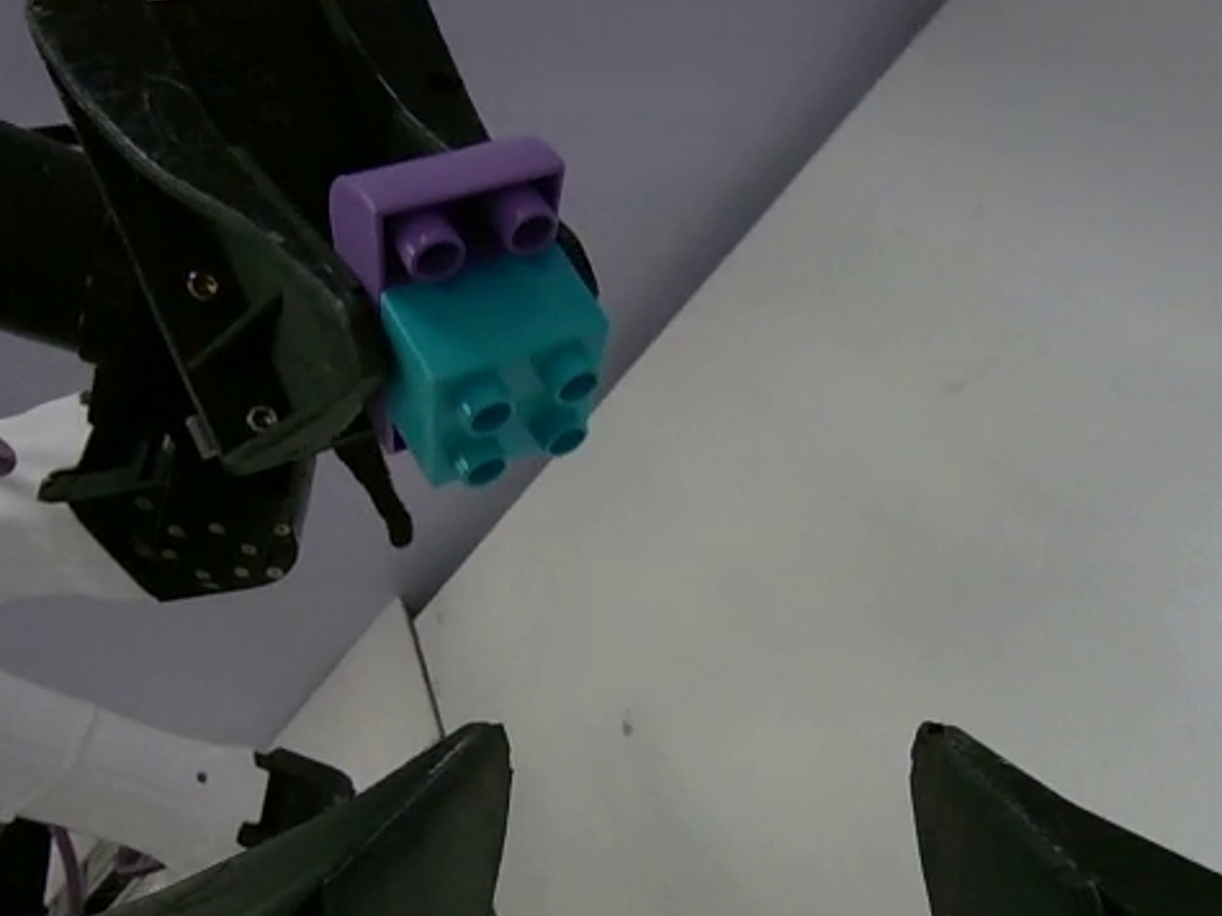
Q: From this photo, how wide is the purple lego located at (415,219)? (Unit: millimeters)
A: 17mm
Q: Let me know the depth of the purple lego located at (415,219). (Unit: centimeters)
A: 15.2cm
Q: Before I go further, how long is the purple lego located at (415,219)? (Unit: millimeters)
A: 39mm
